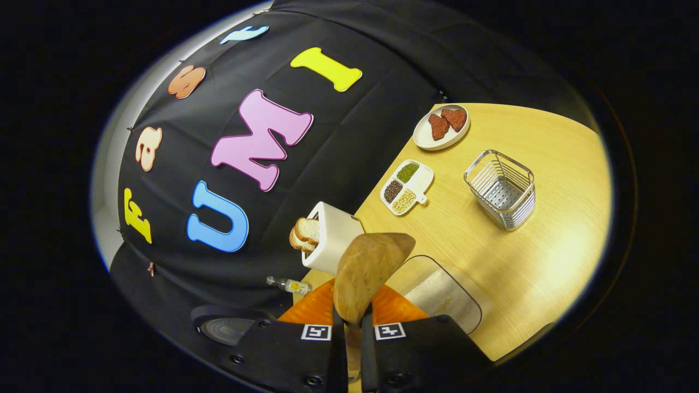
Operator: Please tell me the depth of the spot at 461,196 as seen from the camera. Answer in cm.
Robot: 33.4 cm
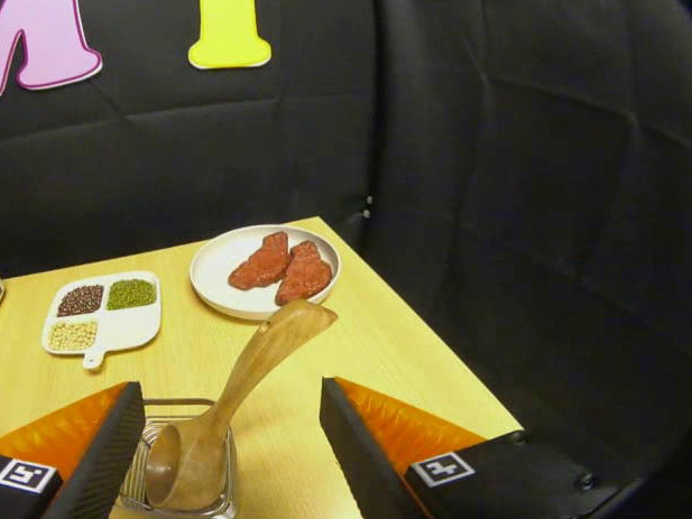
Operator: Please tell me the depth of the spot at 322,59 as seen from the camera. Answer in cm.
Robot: 68.9 cm
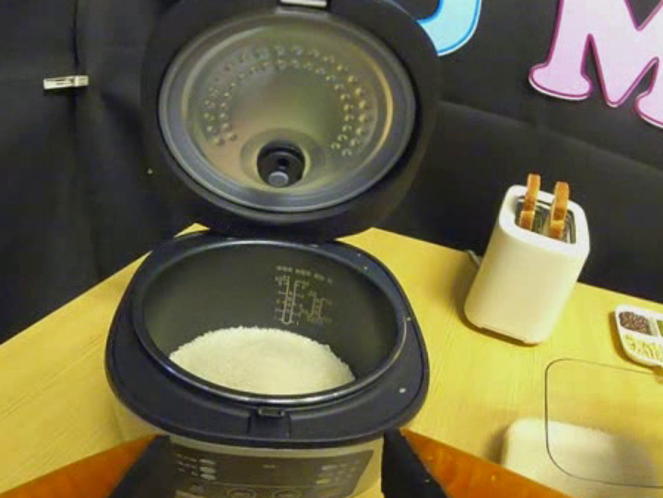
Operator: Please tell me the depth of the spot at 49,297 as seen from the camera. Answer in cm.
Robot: 94.4 cm
